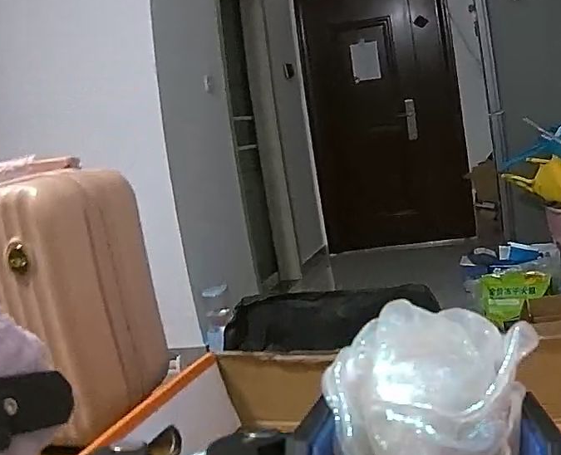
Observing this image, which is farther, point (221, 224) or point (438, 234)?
point (438, 234)

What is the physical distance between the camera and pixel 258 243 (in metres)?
3.88

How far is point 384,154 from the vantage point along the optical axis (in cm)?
470.7

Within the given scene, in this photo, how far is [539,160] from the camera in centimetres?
250.2

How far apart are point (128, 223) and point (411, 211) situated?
4.32 m

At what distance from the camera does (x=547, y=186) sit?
2.38 m

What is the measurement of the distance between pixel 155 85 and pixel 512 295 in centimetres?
181.5

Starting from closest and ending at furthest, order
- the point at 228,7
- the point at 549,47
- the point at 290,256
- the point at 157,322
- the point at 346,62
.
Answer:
the point at 157,322
the point at 549,47
the point at 228,7
the point at 290,256
the point at 346,62

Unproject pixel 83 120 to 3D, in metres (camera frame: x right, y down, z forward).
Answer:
(-0.975, -0.514, 2.887)

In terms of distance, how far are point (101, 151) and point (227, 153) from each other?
82.0cm

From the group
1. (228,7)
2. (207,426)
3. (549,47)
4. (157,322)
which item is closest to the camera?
(207,426)

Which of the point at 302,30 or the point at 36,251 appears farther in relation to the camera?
the point at 302,30

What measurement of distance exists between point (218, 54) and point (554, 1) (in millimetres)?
1837

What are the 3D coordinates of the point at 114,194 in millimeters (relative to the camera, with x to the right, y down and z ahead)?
(-153, -30, 551)

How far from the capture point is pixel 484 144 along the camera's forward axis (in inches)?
175.88

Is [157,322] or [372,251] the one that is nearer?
[157,322]

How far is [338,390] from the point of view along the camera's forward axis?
124 millimetres

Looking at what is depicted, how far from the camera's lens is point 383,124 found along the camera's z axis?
15.300 ft

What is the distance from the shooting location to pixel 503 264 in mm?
2703

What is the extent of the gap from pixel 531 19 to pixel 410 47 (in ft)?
6.36

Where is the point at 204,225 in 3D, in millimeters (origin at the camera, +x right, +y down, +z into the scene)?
(-384, -12, 3120)

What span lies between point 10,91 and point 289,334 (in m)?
2.42

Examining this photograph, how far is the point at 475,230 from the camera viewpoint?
4615mm
